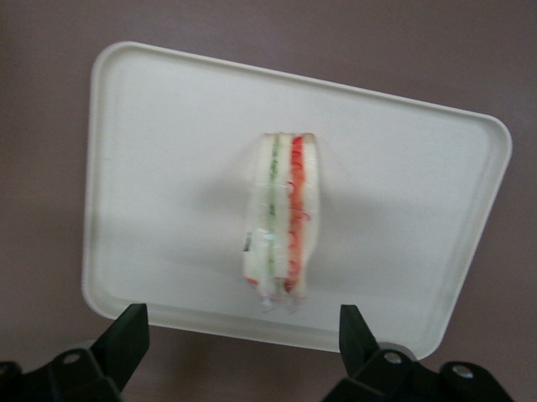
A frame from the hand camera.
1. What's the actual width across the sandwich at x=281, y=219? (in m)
0.06 m
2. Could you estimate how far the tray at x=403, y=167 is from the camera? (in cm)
31 cm
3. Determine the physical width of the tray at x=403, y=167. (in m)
0.27 m
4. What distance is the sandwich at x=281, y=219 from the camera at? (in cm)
25 cm
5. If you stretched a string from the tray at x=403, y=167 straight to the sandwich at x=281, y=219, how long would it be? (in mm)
141 mm
